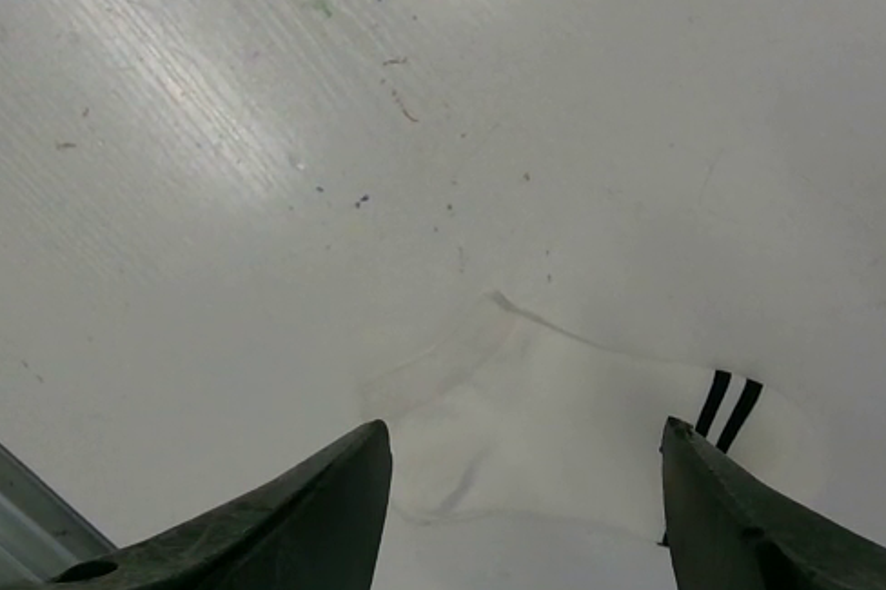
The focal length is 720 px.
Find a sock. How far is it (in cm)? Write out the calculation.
Position in the image: (516, 416)
Endpoints: (363, 400), (815, 436)
Size in pixels = √((815 - 363)² + (436 - 400)²) = 453 px
Real size ≈ 19.1 cm
Depth = focal length · real size / size in pixels = 720 · 19.1 / 453 = 30.4 cm
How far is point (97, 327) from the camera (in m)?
0.278
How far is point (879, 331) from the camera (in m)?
0.296
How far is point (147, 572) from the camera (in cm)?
7.5
